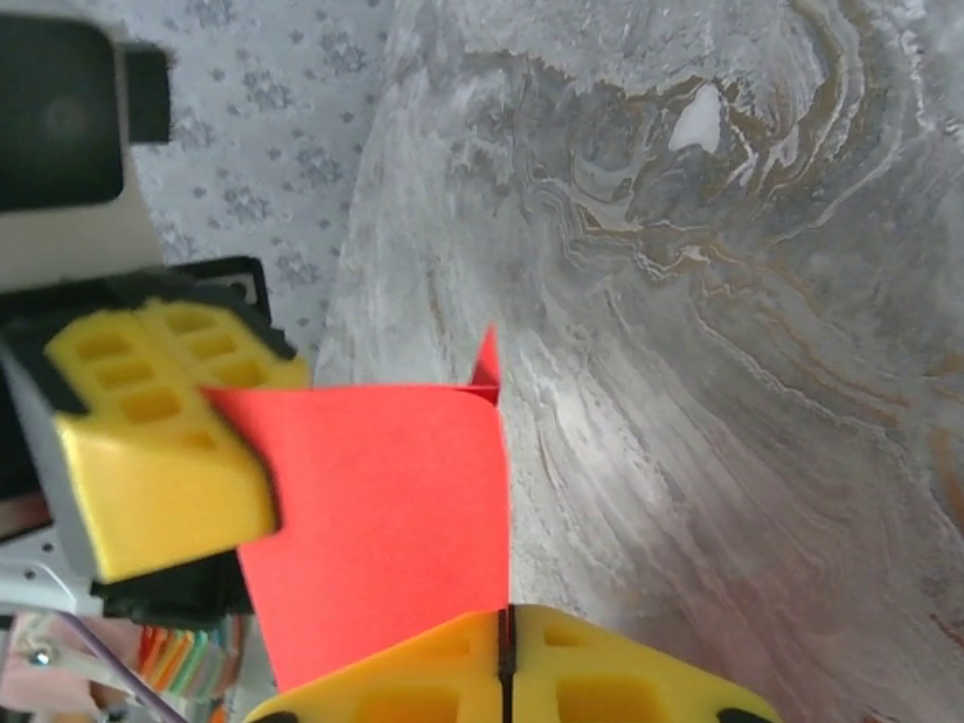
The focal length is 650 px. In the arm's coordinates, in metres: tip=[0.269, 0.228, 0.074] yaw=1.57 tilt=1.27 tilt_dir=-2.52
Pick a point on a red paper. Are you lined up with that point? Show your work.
Red paper: at (390, 545)
Where the gripper would land, going straight down: (809, 648)
Offset right in the image: about -0.014 m
Offset up in the image: about 0.016 m
Image right, in the arm's axes = (cos(yaw), sin(yaw)) = (cos(1.57), sin(1.57)) = (0.001, 1.000)
Image up, in the arm's axes = (-sin(yaw), cos(yaw)) = (-1.000, 0.001)
Move = offset right * image right + offset up * image up = -0.014 * (0.001, 1.000) + 0.016 * (-1.000, 0.001) = (-0.016, -0.014) m
Goal = tip + move = (0.269, 0.228) + (-0.016, -0.014) = (0.253, 0.214) m
Distance to move = sqrt((-0.016)^2 + (-0.014)^2) = 0.021 m
Lined up (within 0.02 m)? 0.021 >= 0.02, so no
